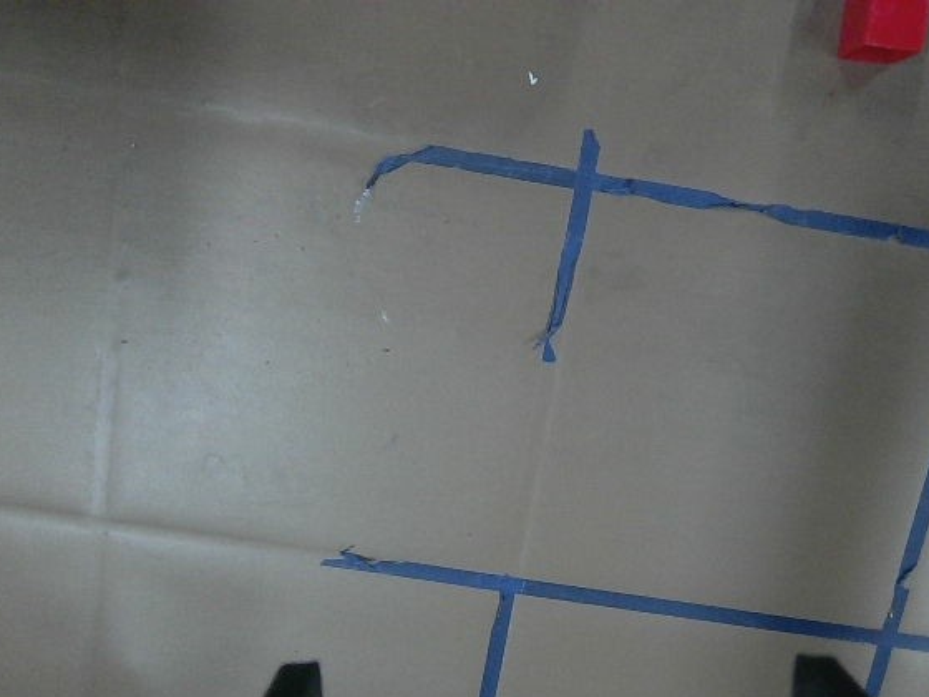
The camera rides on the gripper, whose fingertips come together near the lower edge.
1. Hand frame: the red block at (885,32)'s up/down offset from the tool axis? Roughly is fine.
21 cm up.
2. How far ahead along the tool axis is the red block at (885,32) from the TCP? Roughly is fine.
24 cm.
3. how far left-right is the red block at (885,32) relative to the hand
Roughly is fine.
18 cm to the right.
